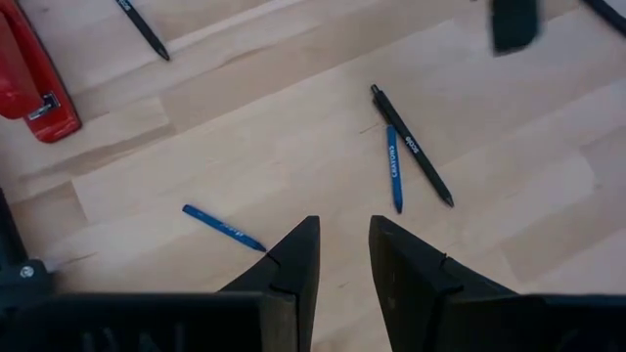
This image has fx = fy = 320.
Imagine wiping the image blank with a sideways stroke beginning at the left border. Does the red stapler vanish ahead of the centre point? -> Yes
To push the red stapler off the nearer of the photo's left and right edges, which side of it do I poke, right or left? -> Right
